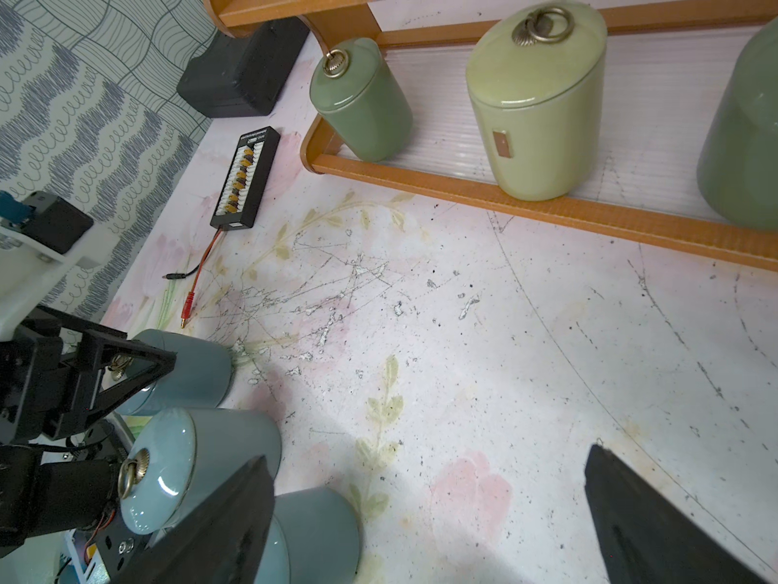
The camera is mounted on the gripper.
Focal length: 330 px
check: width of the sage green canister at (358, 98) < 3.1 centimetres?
No.
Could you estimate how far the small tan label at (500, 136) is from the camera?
About 20.5 centimetres.
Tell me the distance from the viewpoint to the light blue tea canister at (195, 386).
About 33.2 centimetres.
